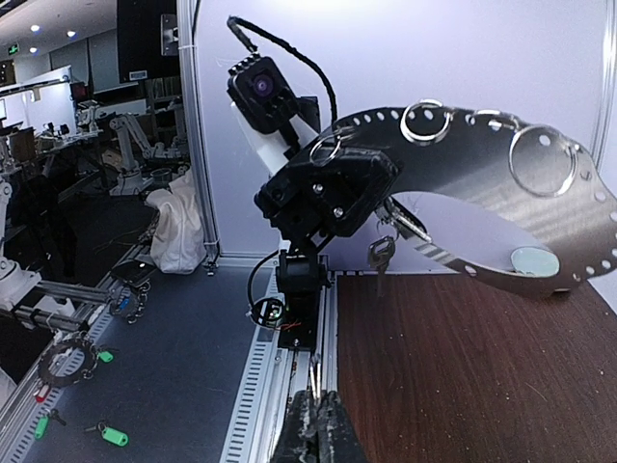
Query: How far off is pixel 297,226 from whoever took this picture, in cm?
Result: 23.2 cm.
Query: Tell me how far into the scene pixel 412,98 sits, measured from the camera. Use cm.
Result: 64.3 cm.
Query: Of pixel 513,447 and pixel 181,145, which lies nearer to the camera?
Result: Pixel 513,447.
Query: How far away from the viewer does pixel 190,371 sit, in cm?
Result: 50.7 cm.
